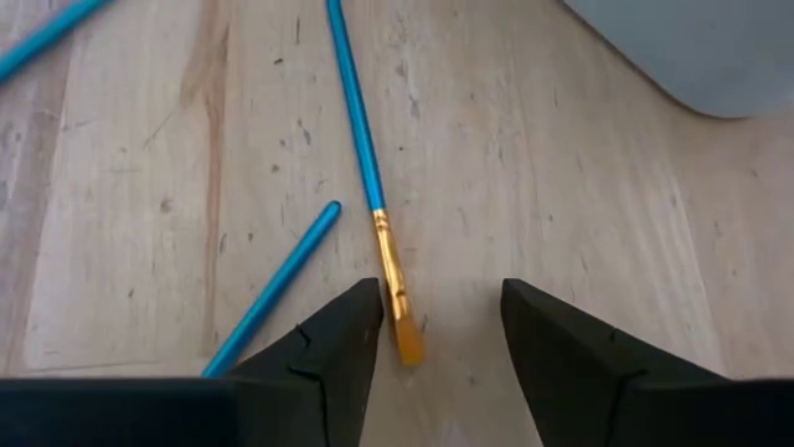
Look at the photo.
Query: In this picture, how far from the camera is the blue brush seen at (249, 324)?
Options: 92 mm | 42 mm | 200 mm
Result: 92 mm
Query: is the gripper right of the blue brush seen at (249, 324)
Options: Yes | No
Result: Yes
